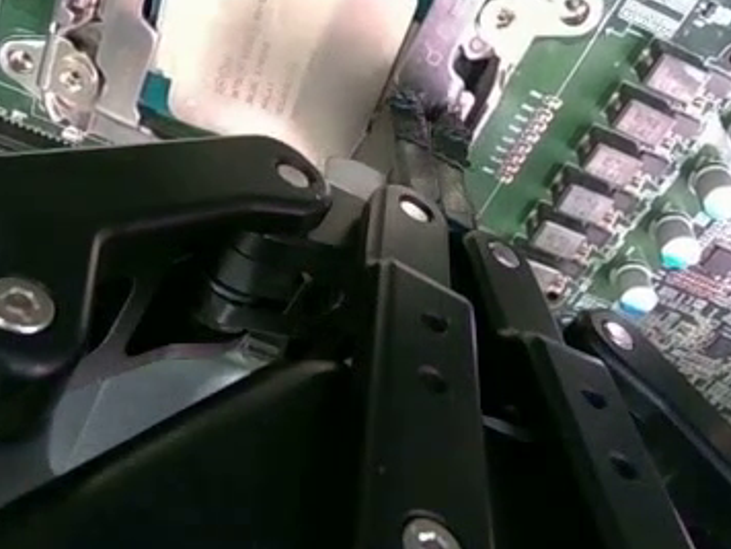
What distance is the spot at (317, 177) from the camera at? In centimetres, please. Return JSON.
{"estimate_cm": 11.2}
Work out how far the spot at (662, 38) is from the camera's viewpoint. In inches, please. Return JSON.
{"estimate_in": 5.8}
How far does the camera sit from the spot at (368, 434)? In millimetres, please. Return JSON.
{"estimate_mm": 73}
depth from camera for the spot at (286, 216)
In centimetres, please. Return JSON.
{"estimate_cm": 10.5}
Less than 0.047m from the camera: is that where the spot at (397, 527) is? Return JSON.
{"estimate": false}
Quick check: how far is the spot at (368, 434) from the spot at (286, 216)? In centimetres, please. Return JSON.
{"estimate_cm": 4.0}
